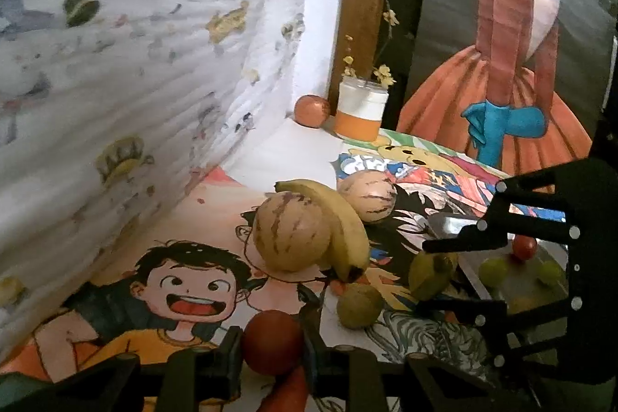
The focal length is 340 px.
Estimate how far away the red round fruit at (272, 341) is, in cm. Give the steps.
Actual size ≈ 2.9 cm
Opposite edges: (272, 310), (272, 375)
Size in the image = 375 - 310 = 65 px
Depth = focal length × actual size / size in the image = 340 × 2.9 / 65 = 15.2 cm
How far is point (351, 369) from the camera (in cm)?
9.0
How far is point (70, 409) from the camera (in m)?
0.061
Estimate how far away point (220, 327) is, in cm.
18.5
